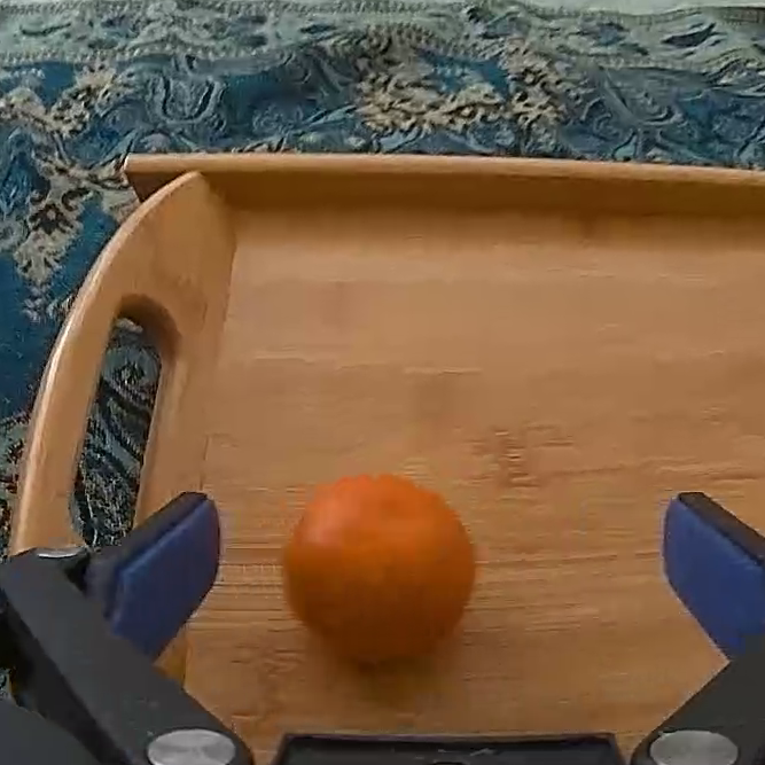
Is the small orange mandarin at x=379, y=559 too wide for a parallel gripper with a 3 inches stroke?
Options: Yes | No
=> No
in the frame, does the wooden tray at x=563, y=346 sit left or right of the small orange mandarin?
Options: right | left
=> right
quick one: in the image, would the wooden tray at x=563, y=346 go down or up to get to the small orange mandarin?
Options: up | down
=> down
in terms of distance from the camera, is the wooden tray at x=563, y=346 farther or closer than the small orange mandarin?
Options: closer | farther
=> farther
